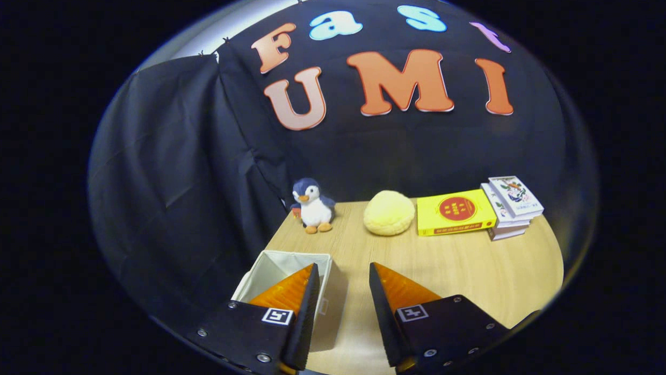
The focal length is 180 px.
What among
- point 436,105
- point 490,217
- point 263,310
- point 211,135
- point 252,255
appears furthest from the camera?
point 252,255

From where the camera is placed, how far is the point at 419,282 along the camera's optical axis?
349mm

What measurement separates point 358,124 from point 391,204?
38.7cm

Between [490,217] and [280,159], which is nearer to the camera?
[490,217]

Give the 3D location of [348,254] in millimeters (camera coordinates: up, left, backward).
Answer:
(-239, -48, -512)

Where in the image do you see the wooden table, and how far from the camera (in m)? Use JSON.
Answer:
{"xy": [477, 273], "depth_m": 0.290}

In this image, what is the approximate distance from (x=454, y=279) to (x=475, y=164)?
51.2 centimetres

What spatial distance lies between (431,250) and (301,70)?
2.998ft

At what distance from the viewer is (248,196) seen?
3.094 ft

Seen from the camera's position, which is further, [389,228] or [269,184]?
[269,184]

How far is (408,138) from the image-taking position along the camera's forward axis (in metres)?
0.61

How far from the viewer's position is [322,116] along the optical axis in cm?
69.6

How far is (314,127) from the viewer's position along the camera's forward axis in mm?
744

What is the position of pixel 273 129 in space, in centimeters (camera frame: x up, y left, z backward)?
(35.2, 31.4, -84.7)

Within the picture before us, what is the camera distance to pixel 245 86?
735 mm

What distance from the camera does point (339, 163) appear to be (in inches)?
31.68

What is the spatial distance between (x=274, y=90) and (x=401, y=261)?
95.2 centimetres

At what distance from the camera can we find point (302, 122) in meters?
0.75
